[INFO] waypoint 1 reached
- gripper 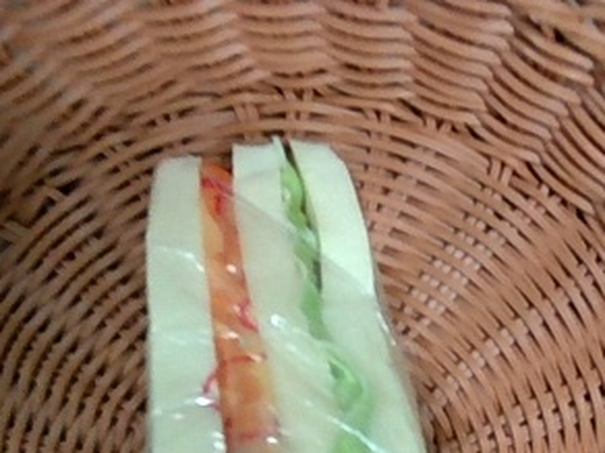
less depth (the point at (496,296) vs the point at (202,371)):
The point at (202,371).
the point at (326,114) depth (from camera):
22.0 centimetres.
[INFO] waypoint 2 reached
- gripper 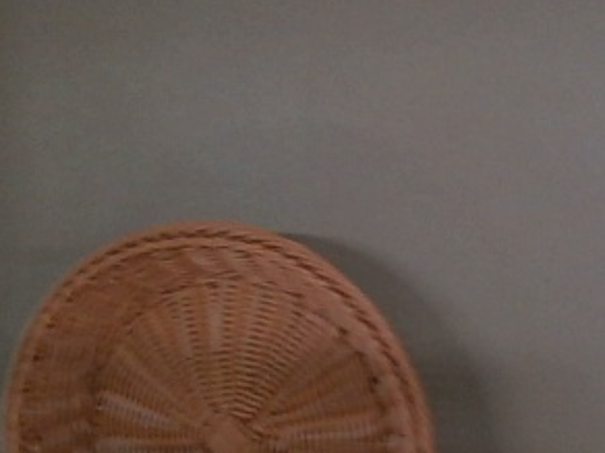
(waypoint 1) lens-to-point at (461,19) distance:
18.6 centimetres.
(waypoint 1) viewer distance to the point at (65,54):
20.3 centimetres.
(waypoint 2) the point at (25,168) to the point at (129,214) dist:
8.7 centimetres.
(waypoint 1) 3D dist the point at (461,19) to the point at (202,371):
9.9 centimetres.
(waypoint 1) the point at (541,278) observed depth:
21.4 centimetres.
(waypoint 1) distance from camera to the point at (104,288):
22.6 centimetres.
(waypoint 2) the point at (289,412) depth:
53.3 centimetres.
